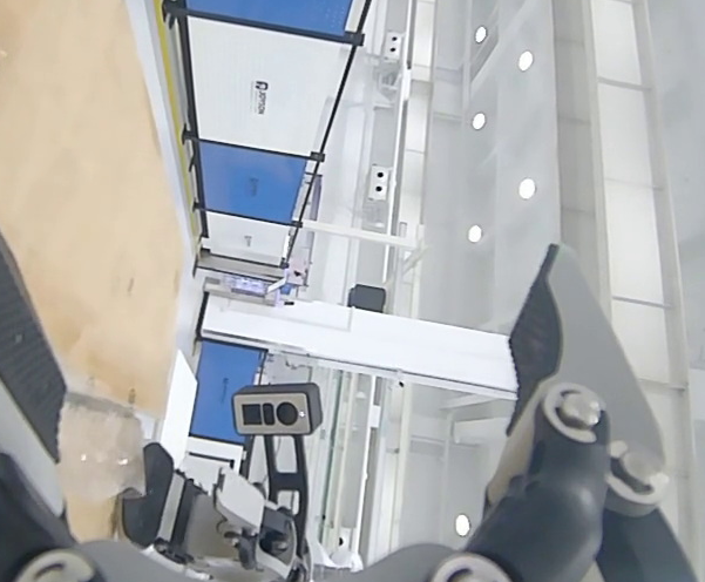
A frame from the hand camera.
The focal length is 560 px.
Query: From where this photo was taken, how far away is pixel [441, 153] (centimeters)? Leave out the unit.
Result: 692.9
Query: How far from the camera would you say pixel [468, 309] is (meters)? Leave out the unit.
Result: 6.765
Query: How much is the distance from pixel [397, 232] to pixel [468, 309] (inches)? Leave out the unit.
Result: 47.0
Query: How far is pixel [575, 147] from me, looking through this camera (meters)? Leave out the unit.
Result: 5.786
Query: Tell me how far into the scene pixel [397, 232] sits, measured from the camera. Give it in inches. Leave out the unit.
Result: 271.2
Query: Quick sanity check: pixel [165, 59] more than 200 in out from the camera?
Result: no
